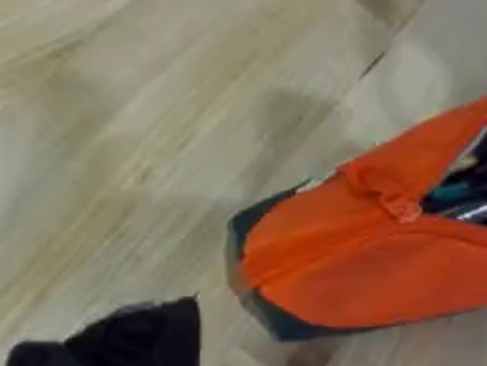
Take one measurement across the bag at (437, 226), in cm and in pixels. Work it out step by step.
True span: about 9.4 cm
Endpoints: (407, 132), (465, 310)
Apparent span = sqrt((465 - 407)^2 + (310 - 132)^2) = 187 px
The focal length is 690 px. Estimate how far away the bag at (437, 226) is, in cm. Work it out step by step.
Distance = focal length * true span / apparent span = 690 * 9.4 / 187 = 34.7 cm
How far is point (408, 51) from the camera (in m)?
0.460
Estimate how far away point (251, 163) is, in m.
0.406
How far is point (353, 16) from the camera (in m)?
0.457
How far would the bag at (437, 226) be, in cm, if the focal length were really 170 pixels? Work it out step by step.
Distance = focal length * true span / apparent span = 170 * 9.4 / 187 = 8.5 cm
